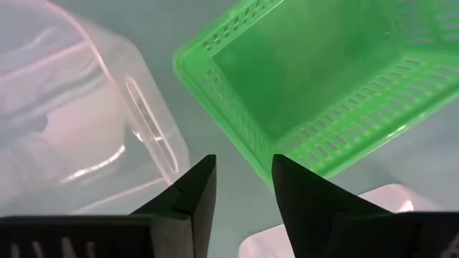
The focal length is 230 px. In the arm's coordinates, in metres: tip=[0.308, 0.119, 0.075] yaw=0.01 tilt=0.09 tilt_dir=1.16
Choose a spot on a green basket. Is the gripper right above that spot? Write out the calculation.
Green basket: at (314, 75)
Spot straight below the gripper: (248, 159)
Gap right in the image ≈ 0.057 m
Gap up in the image ≈ 0.038 m
Image right, in the arm's axes = (cos(yaw), sin(yaw)) = (cos(0.01), sin(0.01)) = (1.000, 0.010)
Image up, in the arm's axes = (-sin(yaw), cos(yaw)) = (-0.010, 1.000)
Move = gap right · image right + gap up · image up = 0.057 · (1.000, 0.010) + 0.038 · (-0.010, 1.000) = (0.057, 0.039) m
Goal = tip + move = (0.308, 0.119) + (0.057, 0.039) = (0.365, 0.158) m
Distance to move = √(0.057² + 0.039²) = 0.069 m
Lined up (within 0.02 m)? 0.069 ≥ 0.02, so no
